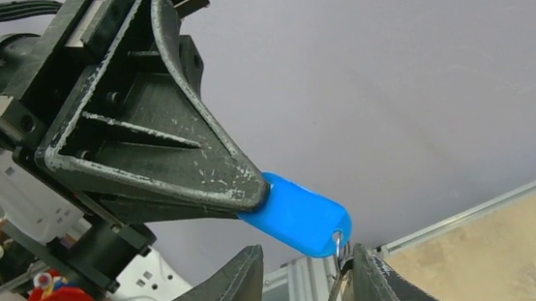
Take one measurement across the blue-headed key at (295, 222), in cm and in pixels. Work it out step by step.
Real span ≈ 2.1 cm
Endpoints: (285, 242), (313, 191)
Span in the image = sqrt((313 - 285)^2 + (242 - 191)^2) = 58 px
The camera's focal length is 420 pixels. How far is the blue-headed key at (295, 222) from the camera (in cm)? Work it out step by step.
Distance from the camera = focal length * real span / span in the image = 420 * 2.1 / 58 = 15.2 cm
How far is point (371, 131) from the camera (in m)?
0.632
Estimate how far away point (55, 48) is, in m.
0.167
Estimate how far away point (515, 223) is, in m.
0.612
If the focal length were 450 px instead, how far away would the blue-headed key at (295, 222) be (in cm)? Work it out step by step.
Distance from the camera = focal length * real span / span in the image = 450 * 2.1 / 58 = 16.3 cm
